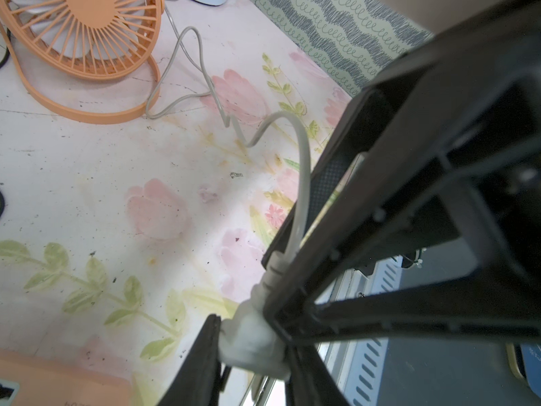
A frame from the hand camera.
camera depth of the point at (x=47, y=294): 16.2 cm
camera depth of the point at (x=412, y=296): 6.9 cm
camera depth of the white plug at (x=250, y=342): 7.5 cm
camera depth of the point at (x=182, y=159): 26.1 cm
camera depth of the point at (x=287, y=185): 32.0 cm
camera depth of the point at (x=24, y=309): 15.3 cm
